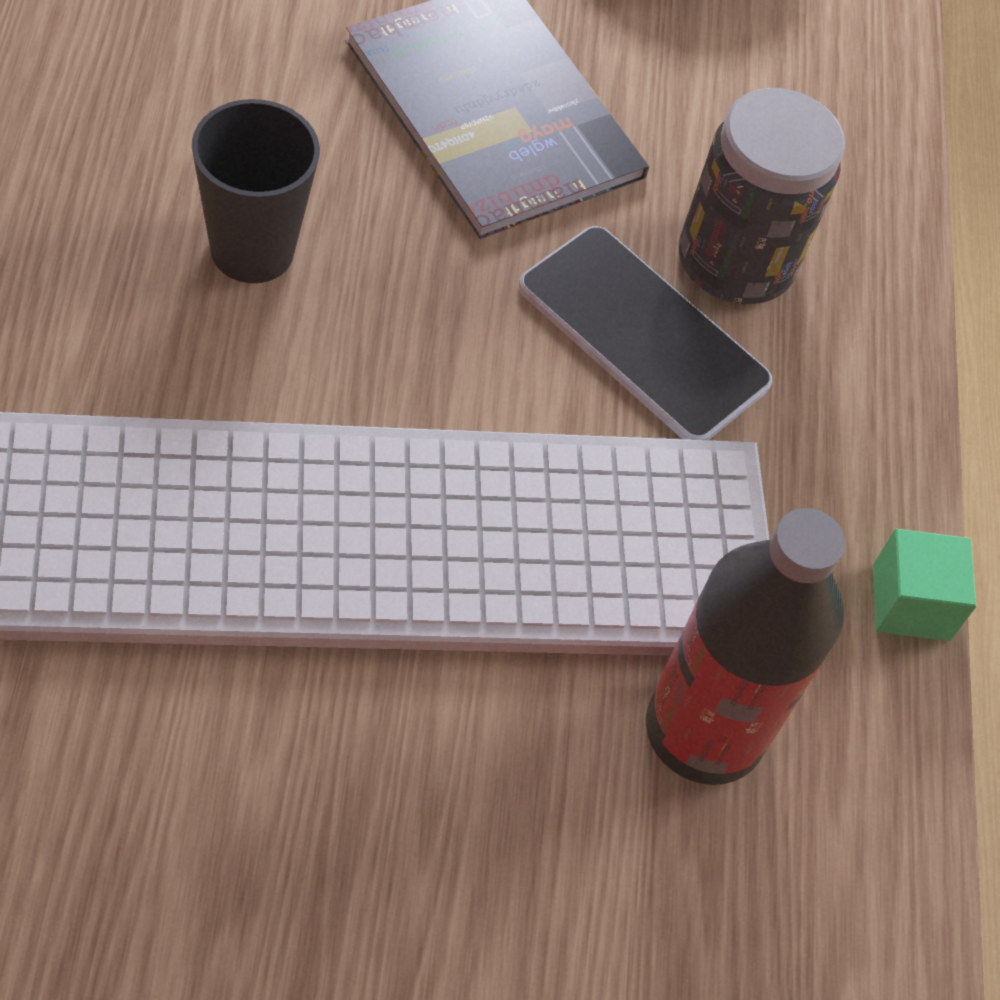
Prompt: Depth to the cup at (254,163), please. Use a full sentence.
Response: Relative to the camera, the cup at (254,163) sits at a depth of 42.1 inches.

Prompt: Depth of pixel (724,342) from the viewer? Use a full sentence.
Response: The camera is separated from pixel (724,342) by 43.1 inches.

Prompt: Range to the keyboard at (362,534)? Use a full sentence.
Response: The image puts the keyboard at (362,534) at a depth of 38.9 inches.

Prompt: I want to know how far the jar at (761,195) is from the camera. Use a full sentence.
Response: Judging by eye, the jar at (761,195) is 40.9 inches from the camera.

